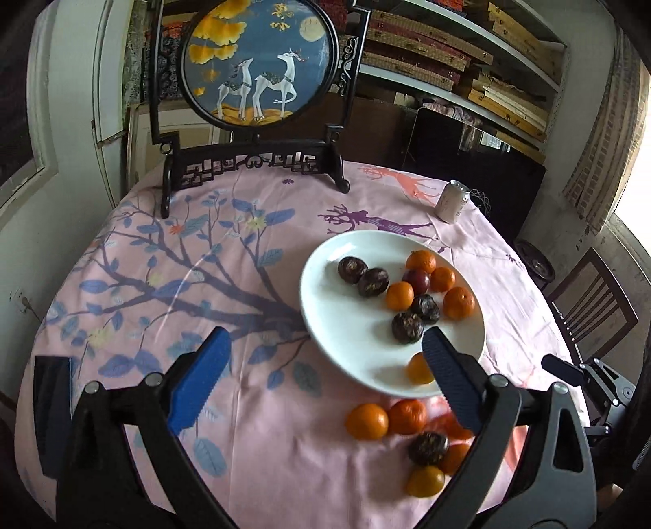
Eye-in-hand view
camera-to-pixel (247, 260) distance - 337 mm
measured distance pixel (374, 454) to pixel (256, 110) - 540 mm
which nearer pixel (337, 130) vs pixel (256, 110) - Pixel (256, 110)
